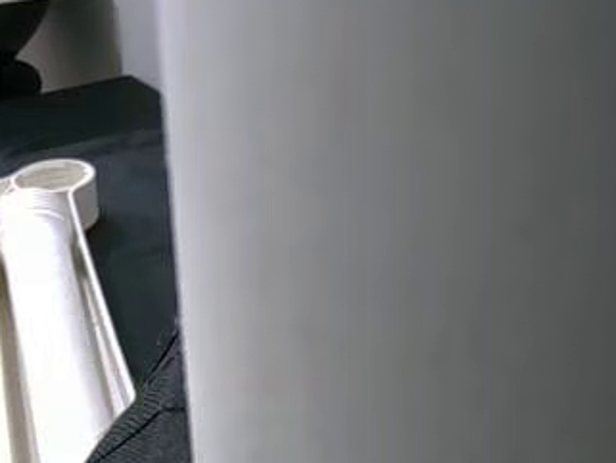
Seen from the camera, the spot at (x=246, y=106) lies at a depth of 4 cm.
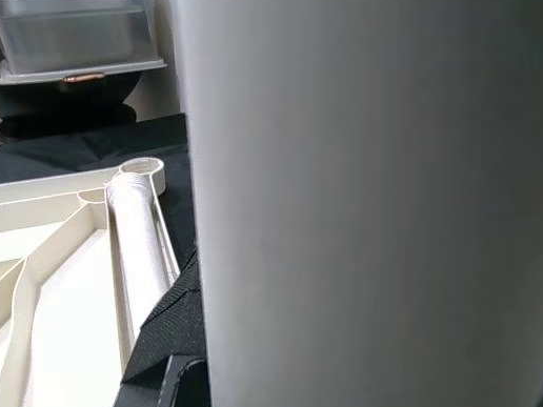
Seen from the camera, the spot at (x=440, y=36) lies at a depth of 4 cm.
